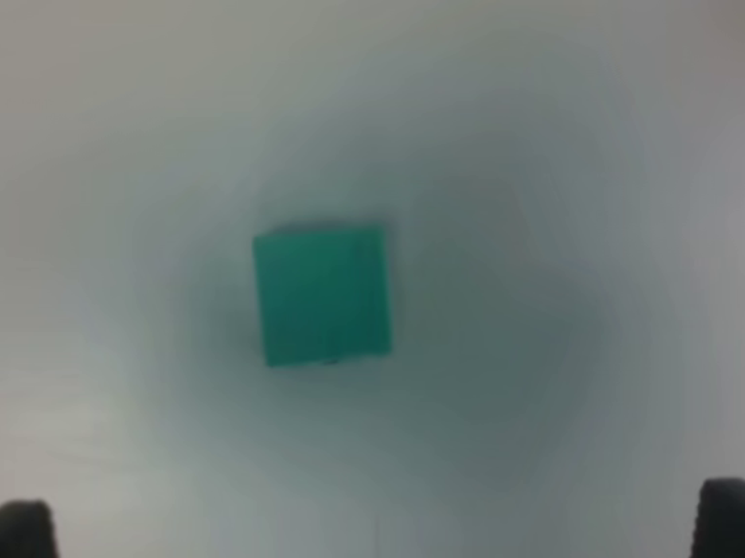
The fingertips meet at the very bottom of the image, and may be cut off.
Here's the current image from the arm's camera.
Question: How far are the tips of the gripper jaws from the teal-green cube located at <320, 279>? Give it in cm. Roughly is fine.
Answer: Measured at the fingertips, my distance to the teal-green cube located at <320, 279> is 14 centimeters.

